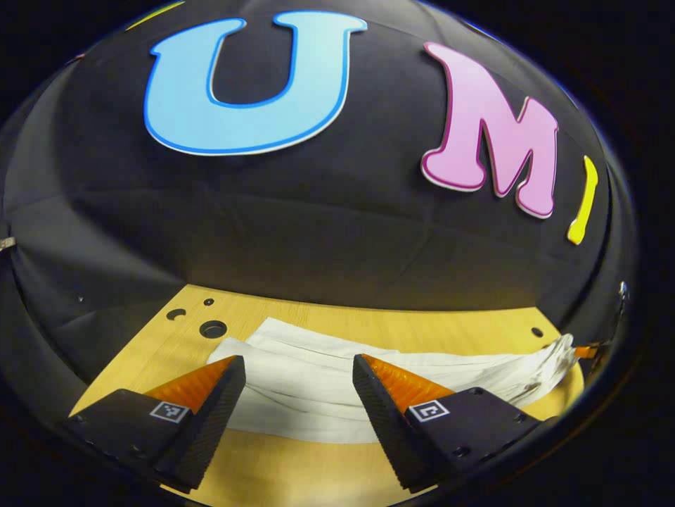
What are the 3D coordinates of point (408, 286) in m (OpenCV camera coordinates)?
(0.138, 0.071, 0.416)

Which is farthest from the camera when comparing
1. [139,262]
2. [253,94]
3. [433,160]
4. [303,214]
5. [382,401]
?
[139,262]

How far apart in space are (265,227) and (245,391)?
0.918ft

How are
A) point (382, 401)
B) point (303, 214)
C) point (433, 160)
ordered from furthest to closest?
point (303, 214), point (433, 160), point (382, 401)

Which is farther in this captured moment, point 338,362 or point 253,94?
point 338,362

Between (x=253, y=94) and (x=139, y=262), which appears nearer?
(x=253, y=94)

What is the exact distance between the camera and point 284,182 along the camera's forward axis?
10.81 inches

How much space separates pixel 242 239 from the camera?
1.115 ft

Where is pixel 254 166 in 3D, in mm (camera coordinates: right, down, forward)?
(-102, -129, 256)

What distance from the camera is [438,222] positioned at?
1.042 feet

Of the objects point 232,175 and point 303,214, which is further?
point 303,214

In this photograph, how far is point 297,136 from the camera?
0.772 feet

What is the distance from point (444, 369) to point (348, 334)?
20.3cm

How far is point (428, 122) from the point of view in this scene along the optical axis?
9.00 inches

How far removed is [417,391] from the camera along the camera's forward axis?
0.09 m

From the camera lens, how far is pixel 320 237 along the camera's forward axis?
1.109 feet

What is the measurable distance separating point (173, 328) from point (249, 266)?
211 mm

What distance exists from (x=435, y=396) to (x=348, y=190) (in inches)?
10.59

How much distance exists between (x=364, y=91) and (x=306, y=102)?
7.4 centimetres

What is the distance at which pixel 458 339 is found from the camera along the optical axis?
1.332 feet

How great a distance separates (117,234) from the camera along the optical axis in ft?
0.97

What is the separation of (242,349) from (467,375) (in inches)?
15.93

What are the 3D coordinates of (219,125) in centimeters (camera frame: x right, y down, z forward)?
(-14.0, -18.7, 21.2)
